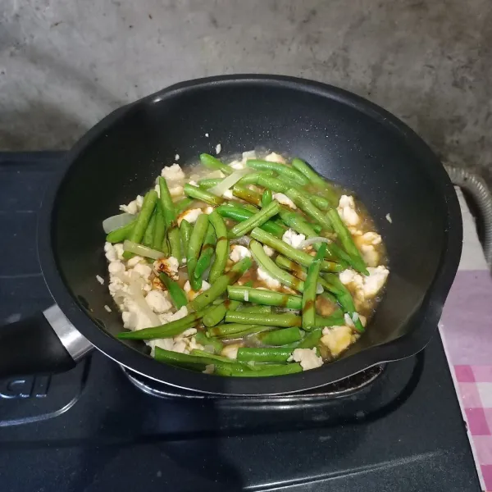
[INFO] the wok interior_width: 26 cm.
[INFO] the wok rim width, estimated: 23 cm.
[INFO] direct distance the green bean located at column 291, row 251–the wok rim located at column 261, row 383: 13 cm.
